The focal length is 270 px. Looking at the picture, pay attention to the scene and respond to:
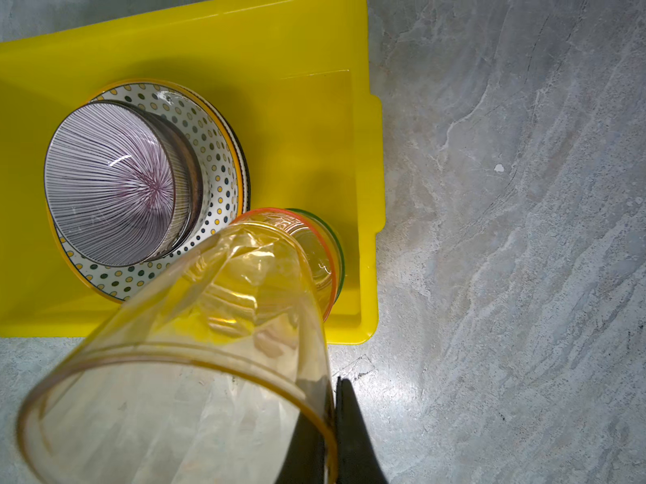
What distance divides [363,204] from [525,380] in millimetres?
247

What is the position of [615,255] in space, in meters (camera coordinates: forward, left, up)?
(0.249, -0.274, -0.012)

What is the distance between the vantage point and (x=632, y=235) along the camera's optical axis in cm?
24.5

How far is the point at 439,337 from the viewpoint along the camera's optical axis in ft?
0.933

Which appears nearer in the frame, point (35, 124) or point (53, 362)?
point (35, 124)

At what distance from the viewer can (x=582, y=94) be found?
0.800 ft

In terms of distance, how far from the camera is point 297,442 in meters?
0.066

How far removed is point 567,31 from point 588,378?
309 millimetres

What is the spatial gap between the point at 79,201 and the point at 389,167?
0.910 feet

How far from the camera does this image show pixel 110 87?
0.260 metres

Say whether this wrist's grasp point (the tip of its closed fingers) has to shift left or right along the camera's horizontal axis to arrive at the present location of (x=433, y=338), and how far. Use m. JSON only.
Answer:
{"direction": "right", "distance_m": 0.116}

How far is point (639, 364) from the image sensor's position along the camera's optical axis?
0.252 metres

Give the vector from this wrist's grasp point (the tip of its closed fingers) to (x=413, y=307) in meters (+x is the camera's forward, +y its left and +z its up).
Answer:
(0.192, -0.095, -0.016)

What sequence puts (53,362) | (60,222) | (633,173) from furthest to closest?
(53,362) > (633,173) > (60,222)

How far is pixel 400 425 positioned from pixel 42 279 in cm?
40.9

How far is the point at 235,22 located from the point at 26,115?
251mm

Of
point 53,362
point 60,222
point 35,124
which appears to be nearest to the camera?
point 60,222

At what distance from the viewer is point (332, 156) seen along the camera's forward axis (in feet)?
0.936

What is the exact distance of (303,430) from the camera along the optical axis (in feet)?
0.229

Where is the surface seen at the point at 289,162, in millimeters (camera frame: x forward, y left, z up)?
(294, 35, 81)

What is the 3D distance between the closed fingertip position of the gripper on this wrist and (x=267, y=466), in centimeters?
3.9

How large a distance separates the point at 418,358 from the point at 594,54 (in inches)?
12.43

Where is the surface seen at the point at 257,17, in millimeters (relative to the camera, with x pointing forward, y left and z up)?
(201, 48, 156)

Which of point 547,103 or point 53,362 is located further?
point 53,362

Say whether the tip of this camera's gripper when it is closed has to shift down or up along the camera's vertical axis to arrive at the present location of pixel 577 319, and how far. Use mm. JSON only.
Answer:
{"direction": "down", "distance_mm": 21}

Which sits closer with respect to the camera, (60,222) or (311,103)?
(60,222)

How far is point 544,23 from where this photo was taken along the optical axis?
24.5cm
